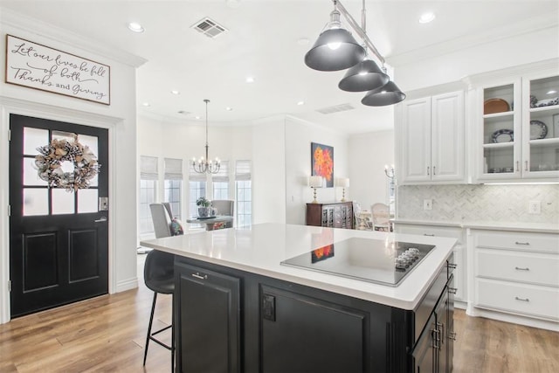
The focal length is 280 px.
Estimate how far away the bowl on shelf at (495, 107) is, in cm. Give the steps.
Edge pixels: (483, 109), (510, 105)
True size: about 28.9 cm
Size in pixels = sqrt((510 - 483)^2 + (109 - 105)^2) = 27 px
Depth = focal length * true size / size in pixels = 280 * 28.9 / 27 = 299.7 cm
